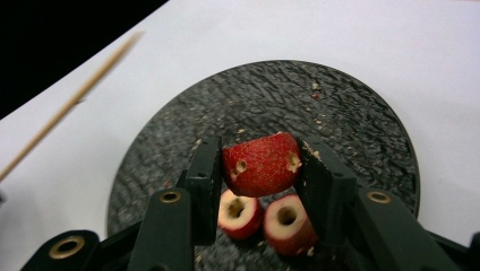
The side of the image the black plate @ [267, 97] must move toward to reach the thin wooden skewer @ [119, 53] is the left.
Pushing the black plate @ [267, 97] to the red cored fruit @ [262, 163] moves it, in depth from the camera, closer
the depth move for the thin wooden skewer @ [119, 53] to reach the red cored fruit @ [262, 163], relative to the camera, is closer
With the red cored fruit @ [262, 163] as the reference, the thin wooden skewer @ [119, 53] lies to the left in the picture.
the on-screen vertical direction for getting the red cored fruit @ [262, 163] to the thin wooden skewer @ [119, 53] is up
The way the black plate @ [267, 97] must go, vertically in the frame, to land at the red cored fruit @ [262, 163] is down.
